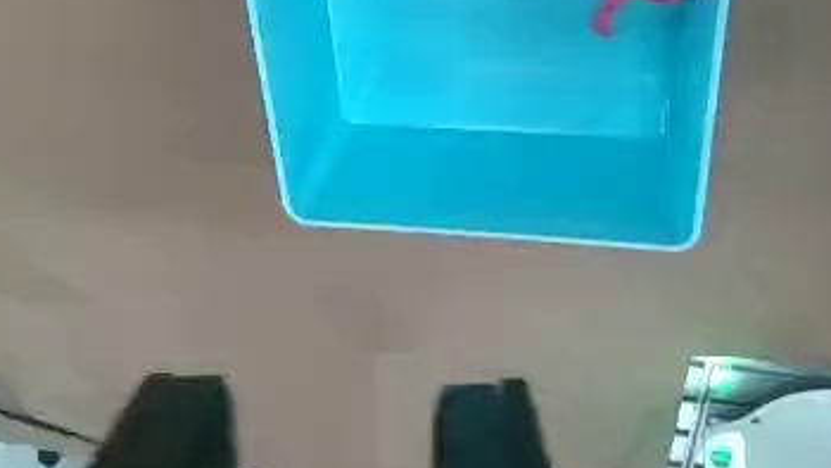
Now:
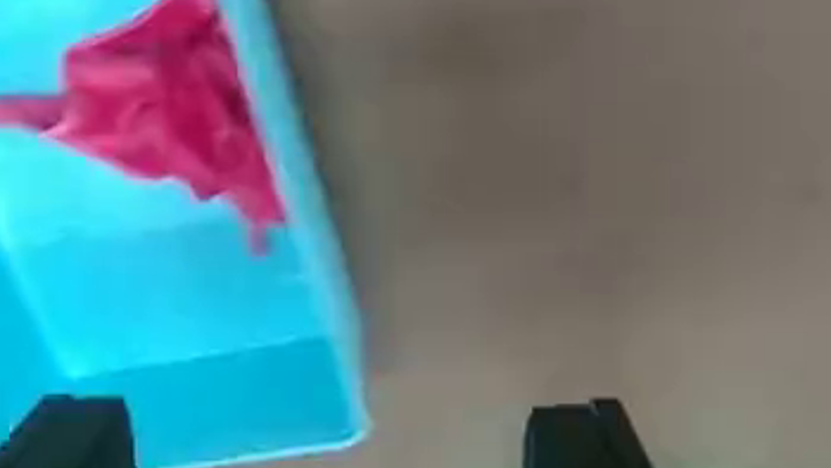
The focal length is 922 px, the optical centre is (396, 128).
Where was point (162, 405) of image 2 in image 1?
[451, 169]
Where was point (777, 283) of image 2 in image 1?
out of view
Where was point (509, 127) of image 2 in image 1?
out of view
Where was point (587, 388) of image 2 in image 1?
out of view
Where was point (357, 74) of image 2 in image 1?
out of view
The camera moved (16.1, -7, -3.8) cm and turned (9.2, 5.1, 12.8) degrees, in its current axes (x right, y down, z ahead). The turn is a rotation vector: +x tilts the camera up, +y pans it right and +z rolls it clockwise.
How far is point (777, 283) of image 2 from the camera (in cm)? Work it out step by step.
Match in image 1: out of view, so can't triangulate
Depth by eye ≈ 61.4 cm
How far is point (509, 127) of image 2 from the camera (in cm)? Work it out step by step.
Match in image 1: out of view, so can't triangulate
Depth by eye ≈ 57.0 cm
